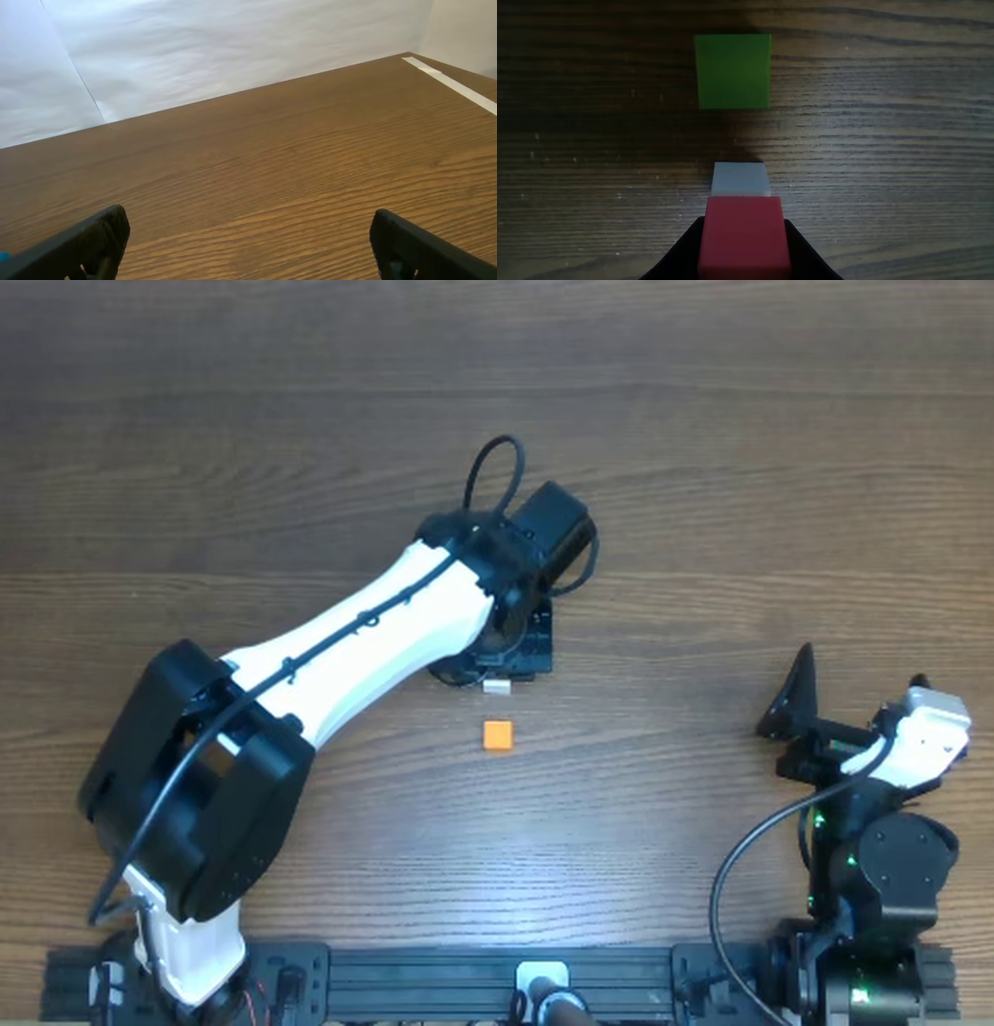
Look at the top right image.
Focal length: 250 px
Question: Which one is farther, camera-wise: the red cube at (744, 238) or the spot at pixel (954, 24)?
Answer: The spot at pixel (954, 24)

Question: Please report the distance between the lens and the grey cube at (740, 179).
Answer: 115 mm

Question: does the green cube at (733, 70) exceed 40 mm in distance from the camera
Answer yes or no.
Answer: Yes

